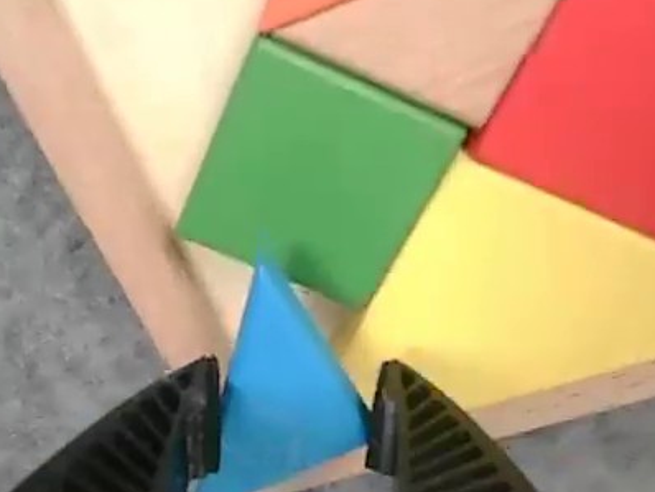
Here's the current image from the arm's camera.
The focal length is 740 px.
- direct distance the blue triangle seen at (270, 422)–the green square seen at (320, 167): 4 cm
- dist the spot at pixel (321, 30) to the spot at pixel (571, 283): 6 cm
- more distant: the green square seen at (320, 167) or the spot at pixel (111, 392): the spot at pixel (111, 392)
